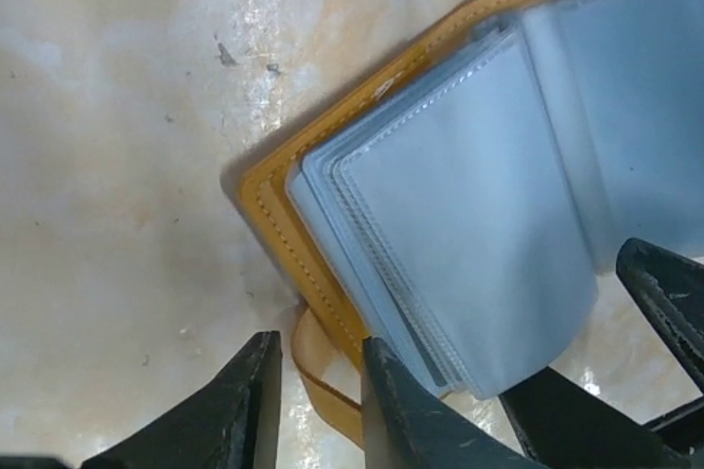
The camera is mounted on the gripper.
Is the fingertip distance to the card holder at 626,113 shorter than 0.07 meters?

No

